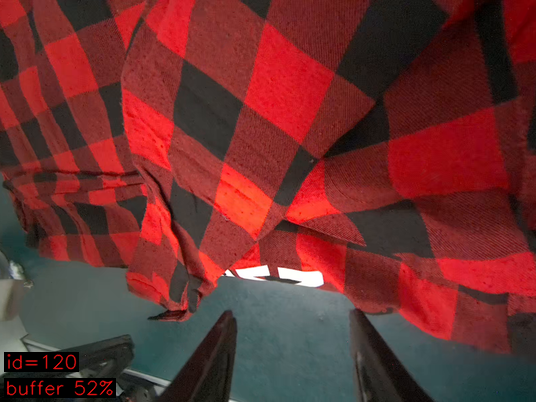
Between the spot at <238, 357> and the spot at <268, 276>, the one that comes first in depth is the spot at <268, 276>.
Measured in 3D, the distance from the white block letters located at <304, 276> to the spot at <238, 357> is 0.177 m.
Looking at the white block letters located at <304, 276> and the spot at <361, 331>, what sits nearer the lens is the spot at <361, 331>.
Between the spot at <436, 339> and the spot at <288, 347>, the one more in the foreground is the spot at <436, 339>.
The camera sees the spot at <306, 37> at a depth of 0.100 m.
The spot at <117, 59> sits 0.192 m from the camera.
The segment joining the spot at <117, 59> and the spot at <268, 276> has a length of 0.208 m.
